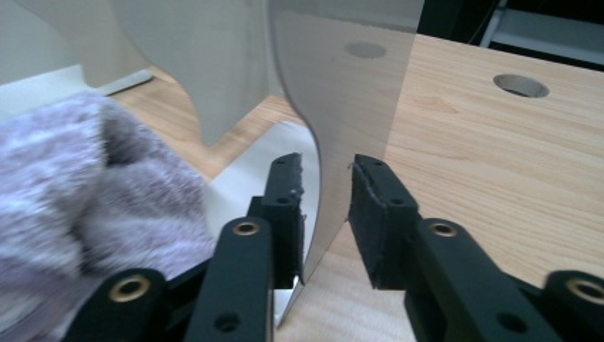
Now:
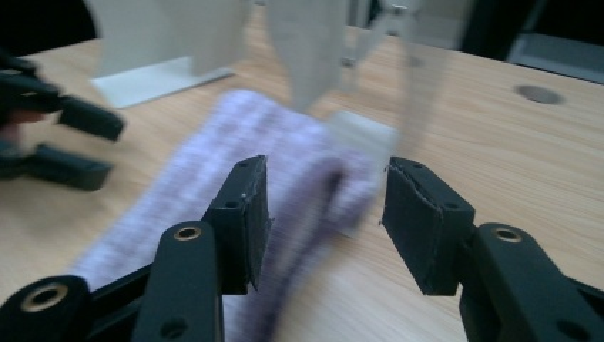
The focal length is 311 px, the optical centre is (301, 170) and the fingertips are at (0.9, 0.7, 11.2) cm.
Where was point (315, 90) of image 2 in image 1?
[231, 101]
